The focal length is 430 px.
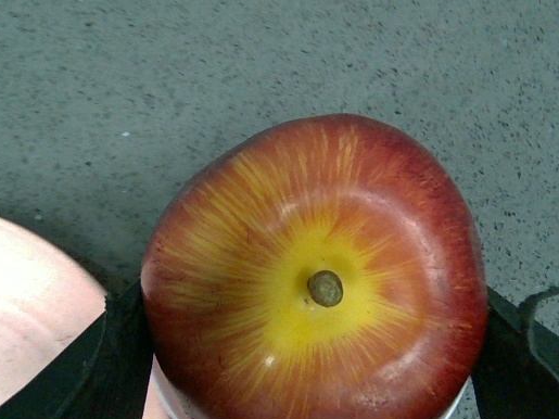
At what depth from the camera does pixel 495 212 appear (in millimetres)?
219

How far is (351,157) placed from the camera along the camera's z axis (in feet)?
0.27

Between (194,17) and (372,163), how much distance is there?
7.55 inches

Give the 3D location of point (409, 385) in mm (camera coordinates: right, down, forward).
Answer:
(23, 32, 78)

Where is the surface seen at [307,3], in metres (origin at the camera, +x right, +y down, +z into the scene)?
(0.016, -0.116, 0.246)

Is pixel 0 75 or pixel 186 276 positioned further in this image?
pixel 0 75

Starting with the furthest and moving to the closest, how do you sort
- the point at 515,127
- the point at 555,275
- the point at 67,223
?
the point at 515,127, the point at 555,275, the point at 67,223

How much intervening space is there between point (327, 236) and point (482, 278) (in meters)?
0.03

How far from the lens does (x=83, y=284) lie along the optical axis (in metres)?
0.16

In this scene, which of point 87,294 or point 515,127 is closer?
point 87,294

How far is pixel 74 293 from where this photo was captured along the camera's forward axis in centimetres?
16.2

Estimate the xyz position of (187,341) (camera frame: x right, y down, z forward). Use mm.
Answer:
(-17, 25, 80)

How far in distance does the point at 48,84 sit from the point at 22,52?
0.02 metres

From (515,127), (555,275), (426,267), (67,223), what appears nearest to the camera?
(426,267)

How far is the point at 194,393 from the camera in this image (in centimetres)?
8.0

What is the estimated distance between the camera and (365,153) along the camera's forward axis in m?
0.08

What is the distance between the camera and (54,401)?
0.204 feet

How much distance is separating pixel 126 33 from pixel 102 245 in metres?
0.12

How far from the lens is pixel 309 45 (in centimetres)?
23.7

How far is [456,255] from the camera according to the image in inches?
3.23

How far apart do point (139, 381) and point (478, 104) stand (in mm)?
222

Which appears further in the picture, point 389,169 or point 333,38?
point 333,38

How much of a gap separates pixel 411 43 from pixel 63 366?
23.5 cm
